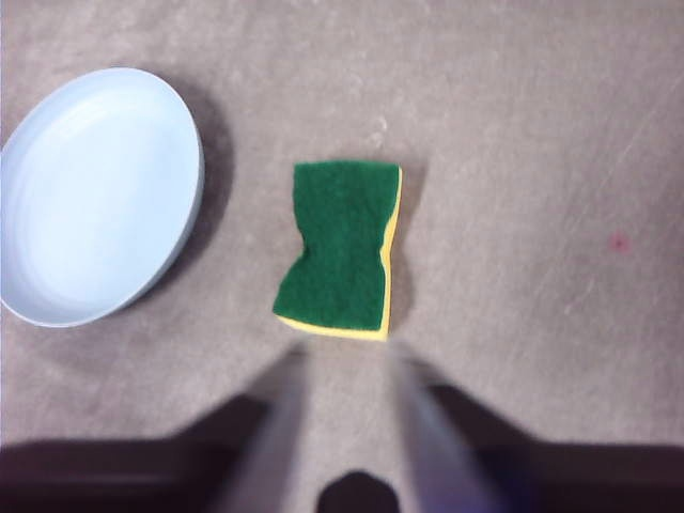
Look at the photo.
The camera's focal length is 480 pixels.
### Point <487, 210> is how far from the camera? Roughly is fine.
29 cm.

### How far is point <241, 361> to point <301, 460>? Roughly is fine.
7 cm.

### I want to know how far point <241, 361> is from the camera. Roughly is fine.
32 cm.

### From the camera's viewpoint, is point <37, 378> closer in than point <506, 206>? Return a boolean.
False

